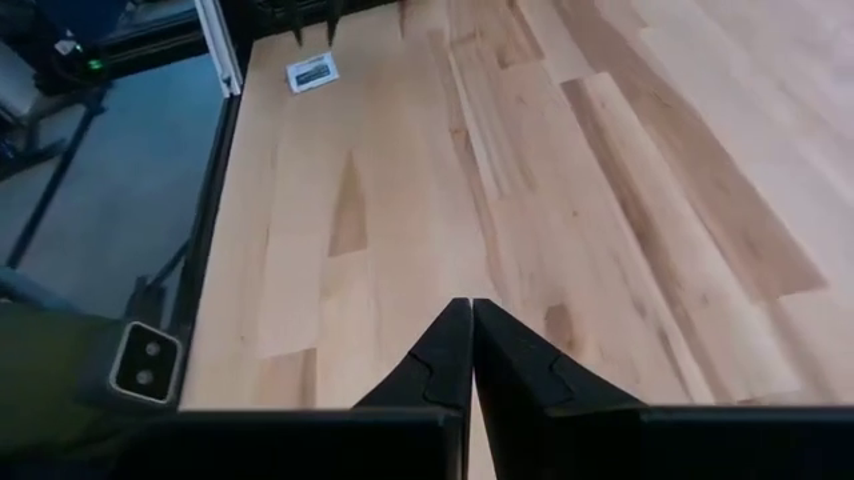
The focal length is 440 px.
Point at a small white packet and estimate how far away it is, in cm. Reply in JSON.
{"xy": [312, 72], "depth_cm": 46.1}
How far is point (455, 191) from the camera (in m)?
0.334
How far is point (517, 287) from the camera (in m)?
0.279
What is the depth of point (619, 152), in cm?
32.4
